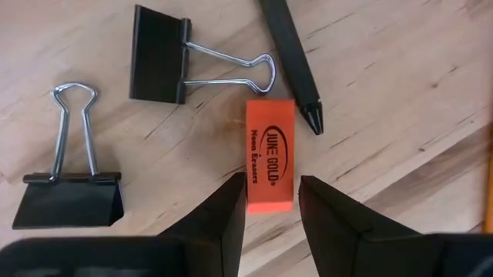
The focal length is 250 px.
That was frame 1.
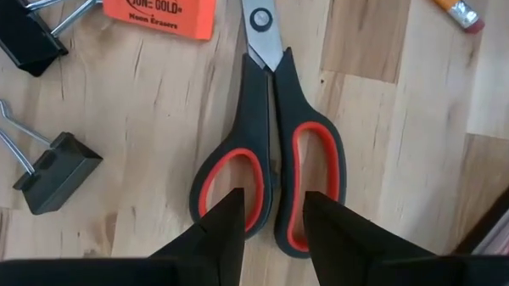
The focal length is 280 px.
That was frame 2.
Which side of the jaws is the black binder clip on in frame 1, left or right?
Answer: left
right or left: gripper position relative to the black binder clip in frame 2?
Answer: right
